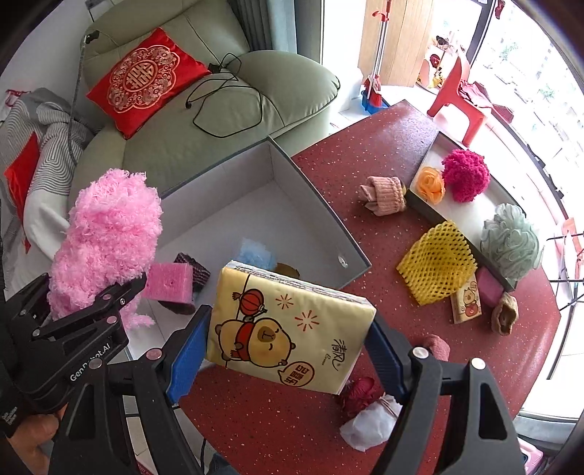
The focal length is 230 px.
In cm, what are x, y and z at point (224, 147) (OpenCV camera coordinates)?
(-17.0, -28.0, 55.5)

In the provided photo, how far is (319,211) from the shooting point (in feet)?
0.846

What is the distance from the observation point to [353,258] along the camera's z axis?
9.48 inches

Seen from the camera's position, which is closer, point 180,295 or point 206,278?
point 180,295

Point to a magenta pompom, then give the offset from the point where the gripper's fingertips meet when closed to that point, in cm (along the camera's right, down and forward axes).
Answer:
[465,175], offset (31.0, -16.5, 15.2)

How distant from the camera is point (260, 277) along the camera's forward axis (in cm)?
9.5

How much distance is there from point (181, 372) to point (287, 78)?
72.6 centimetres

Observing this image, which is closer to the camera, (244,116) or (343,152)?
(343,152)

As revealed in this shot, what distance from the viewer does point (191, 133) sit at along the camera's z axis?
1.745 ft

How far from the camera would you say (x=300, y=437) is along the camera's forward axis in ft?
0.777

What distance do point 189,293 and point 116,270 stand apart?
0.134 m

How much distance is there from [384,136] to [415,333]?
36.9 centimetres

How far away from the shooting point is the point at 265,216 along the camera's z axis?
338 millimetres

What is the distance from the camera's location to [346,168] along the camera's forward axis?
36.3cm

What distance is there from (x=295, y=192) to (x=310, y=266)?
10.4 cm

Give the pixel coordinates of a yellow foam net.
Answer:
[436,263]

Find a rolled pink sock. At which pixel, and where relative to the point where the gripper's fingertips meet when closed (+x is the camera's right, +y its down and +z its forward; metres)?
(385, 196), offset (0.140, -0.112, 0.161)

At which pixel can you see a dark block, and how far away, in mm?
(193,270), 271 mm

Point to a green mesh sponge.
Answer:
[511, 240]

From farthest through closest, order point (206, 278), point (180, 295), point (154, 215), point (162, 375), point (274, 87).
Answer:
point (274, 87) → point (206, 278) → point (180, 295) → point (154, 215) → point (162, 375)

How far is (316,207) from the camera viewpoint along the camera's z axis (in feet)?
0.853

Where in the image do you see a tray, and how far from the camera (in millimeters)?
[459, 219], 315 millimeters

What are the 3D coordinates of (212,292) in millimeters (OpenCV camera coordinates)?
(-104, 61, 304)
